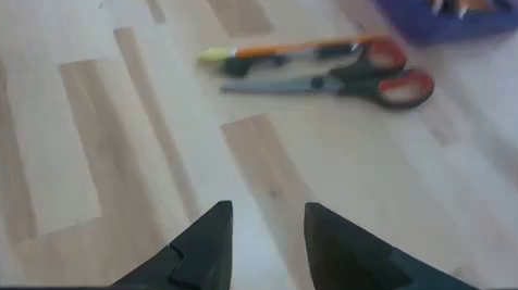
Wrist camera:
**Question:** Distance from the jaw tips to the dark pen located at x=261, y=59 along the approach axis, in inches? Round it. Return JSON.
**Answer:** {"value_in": 8}

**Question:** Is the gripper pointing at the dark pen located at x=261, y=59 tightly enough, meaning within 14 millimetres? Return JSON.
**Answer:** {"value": false}

